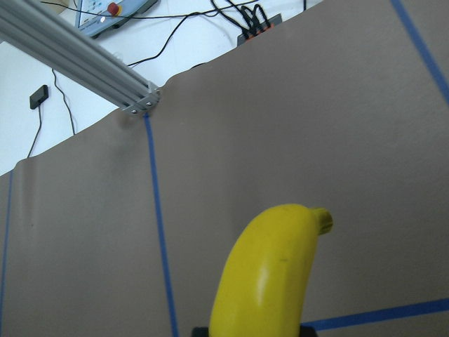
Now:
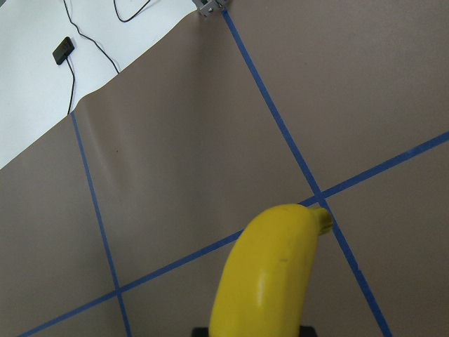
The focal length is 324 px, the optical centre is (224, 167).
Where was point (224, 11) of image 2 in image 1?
[146, 115]
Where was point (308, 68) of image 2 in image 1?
[197, 200]
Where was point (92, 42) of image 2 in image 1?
[63, 96]
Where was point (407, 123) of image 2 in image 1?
hidden
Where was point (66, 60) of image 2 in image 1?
[38, 107]
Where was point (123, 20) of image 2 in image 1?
hidden
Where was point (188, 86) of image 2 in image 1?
[101, 180]
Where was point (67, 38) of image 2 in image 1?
[45, 86]
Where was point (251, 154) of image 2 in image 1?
[130, 273]
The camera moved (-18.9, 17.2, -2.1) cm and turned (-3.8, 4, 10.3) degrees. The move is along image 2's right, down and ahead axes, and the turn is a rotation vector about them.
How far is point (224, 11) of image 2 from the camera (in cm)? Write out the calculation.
Same point in image 1: (146, 115)
Lens distortion: small
Without the rotation = (146, 115) rotated by (3.8, -4, -10.3) degrees = (110, 109)
Disparity in x = 110 - 224 = -114 px
Pixels from centre = 110 - 224 = -114 px
Depth = (focal length * move right - pixels from centre * move ahead) / disparity = (324 * (-18.9) - (-114) * (-2.1)) / (-114) = (-6123.6 - 239.4) / (-114) = -6363 / (-114) = 55.8 cm
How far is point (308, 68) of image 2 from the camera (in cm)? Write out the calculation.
Same point in image 1: (197, 200)
Lens distortion: small
Without the rotation = (197, 200) rotated by (3.8, -4, -10.3) degrees = (179, 185)
Disparity in x = 179 - 308 = -129 px
Pixels from centre = 179 - 224 = -45 px
Depth = (focal length * move right - pixels from centre * move ahead) / disparity = (324 * (-18.9) - (-45) * (-2.1)) / (-129) = (-6123.6 - 94.5) / (-129) = -6218.1 / (-129) = 48.2 cm
